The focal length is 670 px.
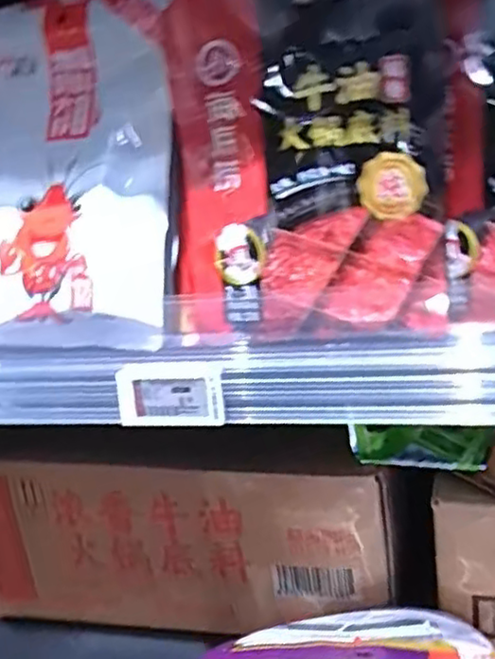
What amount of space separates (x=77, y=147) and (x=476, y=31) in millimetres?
269

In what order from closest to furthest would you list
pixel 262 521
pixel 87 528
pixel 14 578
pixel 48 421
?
pixel 48 421 → pixel 262 521 → pixel 87 528 → pixel 14 578

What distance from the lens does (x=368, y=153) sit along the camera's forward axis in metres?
0.386

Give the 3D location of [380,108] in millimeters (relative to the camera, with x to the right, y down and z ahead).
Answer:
(75, -125, 381)

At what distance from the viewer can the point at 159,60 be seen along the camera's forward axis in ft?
1.468

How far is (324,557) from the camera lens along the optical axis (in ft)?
1.761

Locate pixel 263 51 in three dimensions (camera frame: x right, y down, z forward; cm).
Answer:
(1.0, -15.9, 39.3)

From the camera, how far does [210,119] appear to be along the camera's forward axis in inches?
16.36

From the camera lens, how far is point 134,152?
458 millimetres

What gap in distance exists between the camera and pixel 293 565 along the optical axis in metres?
0.548

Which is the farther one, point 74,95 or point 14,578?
point 14,578

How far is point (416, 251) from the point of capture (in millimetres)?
388

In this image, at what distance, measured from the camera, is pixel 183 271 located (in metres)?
0.451

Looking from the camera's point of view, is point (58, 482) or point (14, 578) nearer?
point (58, 482)

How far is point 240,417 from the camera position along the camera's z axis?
418 mm

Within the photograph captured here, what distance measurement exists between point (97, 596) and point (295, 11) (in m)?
0.523

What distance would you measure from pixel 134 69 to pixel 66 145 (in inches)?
2.80

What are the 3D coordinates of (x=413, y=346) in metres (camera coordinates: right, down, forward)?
(0.098, 0.010, 0.392)

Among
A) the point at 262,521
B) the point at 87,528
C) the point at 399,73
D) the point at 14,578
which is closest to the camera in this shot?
the point at 399,73

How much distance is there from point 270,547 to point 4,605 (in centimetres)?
30.6

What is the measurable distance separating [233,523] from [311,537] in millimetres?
67

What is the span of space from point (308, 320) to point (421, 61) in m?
0.161

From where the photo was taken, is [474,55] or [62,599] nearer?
[474,55]
